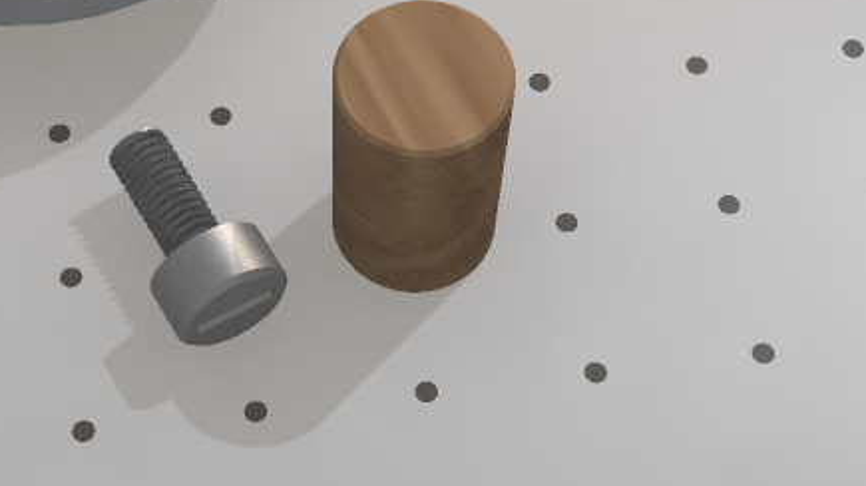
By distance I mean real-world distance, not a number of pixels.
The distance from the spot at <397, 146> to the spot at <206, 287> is 62 mm.
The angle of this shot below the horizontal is 62°.
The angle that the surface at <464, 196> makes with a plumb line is 0°.
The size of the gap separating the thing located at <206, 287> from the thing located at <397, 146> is 18 mm.
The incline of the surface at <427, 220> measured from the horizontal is 90°.
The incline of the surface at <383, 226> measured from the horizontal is 90°.
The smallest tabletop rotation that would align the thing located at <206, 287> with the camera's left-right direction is 59°.
